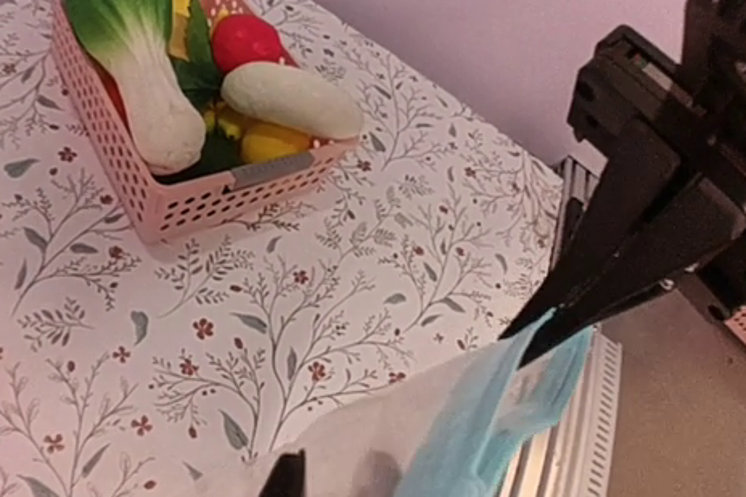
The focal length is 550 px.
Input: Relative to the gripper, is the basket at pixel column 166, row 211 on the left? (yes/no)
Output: yes
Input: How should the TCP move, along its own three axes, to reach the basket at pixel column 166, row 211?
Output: left: 127 millimetres, then down: 95 millimetres, then forward: 292 millimetres
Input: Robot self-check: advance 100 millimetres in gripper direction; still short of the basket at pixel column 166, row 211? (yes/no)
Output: yes
